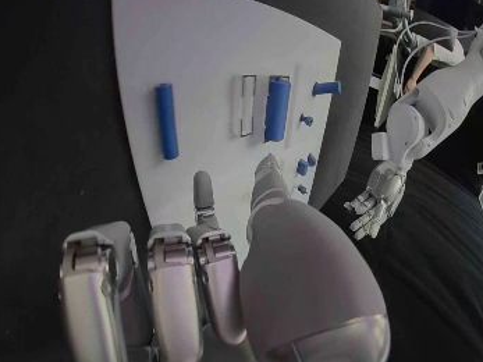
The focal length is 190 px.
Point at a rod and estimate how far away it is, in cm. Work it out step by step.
Pixel: (166, 119)
Edges: (163, 84), (169, 158)
Size in pixels = √((169 - 163)² + (158 - 84)²) = 74 px
Actual size ≈ 4.9 cm
Distance from the camera = focal length · actual size / size in pixels = 190 · 4.9 / 74 = 12.6 cm
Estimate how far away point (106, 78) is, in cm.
9.5
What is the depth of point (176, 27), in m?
0.11
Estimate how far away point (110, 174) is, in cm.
12.4
